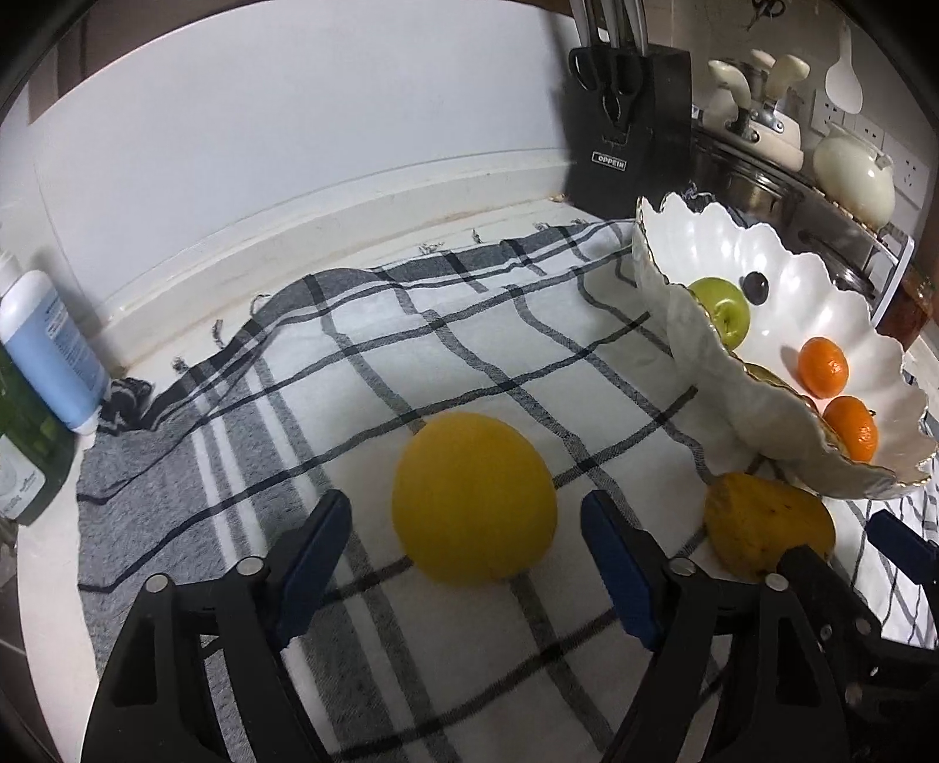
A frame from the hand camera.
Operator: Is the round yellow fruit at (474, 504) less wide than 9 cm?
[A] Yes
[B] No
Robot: A
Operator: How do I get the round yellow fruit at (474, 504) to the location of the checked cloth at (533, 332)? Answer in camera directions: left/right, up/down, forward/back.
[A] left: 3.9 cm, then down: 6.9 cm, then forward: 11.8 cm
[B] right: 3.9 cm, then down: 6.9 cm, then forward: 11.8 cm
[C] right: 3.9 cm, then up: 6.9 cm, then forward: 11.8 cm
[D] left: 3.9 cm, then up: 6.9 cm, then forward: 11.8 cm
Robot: C
